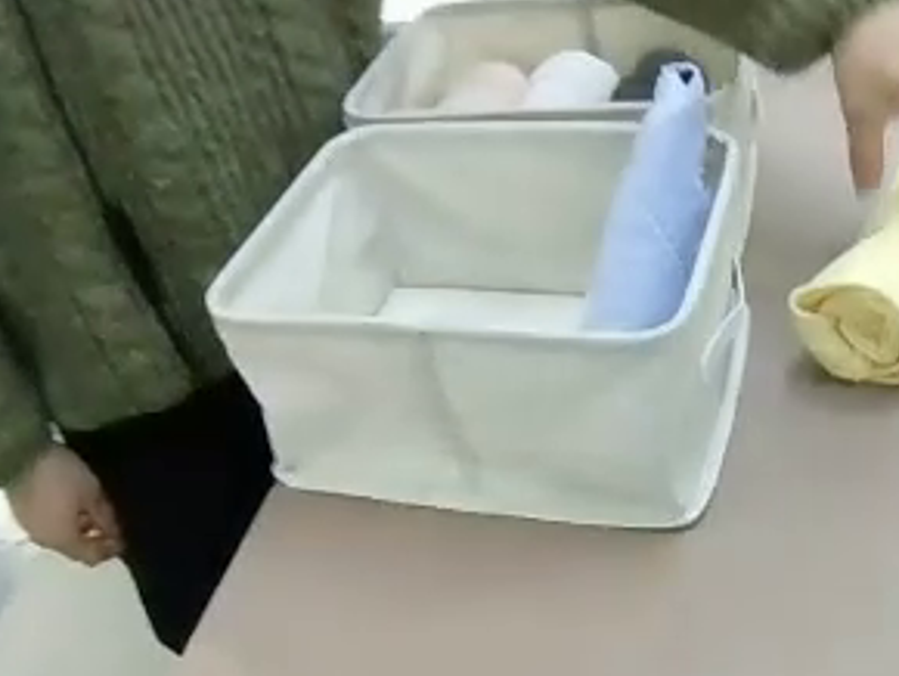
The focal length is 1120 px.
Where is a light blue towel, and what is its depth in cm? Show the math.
Pixel: (658, 218)
Edges: (619, 190), (707, 218)
Apparent size = sqrt((707 - 619)**2 + (218 - 190)**2) = 92 px
Actual size ~ 5.4 cm
Depth = focal length * actual size / apparent size = 1120 * 5.4 / 92 = 65.7 cm
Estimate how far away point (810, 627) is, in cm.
58.3
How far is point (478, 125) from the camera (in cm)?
73.5
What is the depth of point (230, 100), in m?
0.699
